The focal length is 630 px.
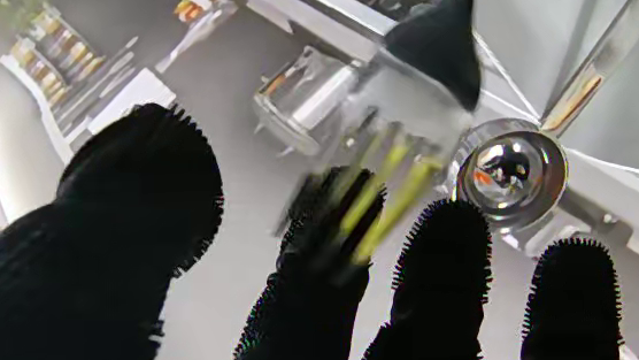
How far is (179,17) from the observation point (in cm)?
77.5

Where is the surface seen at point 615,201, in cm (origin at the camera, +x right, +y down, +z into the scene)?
(19.8, 1.5, 40.8)

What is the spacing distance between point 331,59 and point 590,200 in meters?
0.283

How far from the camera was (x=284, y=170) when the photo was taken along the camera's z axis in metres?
0.556

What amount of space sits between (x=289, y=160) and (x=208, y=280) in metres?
0.123

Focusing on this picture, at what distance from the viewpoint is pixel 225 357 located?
496 mm

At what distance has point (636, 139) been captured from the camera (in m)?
0.157

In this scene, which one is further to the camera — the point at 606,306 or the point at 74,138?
the point at 74,138

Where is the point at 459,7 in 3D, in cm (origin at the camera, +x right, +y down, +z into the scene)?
(2.6, -3.2, 11.6)

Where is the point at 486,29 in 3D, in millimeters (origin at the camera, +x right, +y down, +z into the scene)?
(34, -31, 125)

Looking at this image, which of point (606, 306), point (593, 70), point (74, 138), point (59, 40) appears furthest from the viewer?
point (59, 40)

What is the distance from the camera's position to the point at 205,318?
0.519 m

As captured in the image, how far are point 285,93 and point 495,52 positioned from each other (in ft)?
1.588

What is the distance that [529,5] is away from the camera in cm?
13.1

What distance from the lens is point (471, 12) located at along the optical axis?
0.388 feet

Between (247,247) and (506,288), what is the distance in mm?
218

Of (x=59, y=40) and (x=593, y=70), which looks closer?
(x=593, y=70)

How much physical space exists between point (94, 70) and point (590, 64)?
0.758 m

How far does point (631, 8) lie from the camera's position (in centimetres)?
14.6

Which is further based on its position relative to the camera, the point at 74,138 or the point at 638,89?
the point at 74,138

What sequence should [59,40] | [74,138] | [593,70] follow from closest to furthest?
[593,70] < [74,138] < [59,40]

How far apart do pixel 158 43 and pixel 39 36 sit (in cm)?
26.3

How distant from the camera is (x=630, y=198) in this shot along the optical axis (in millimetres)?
405
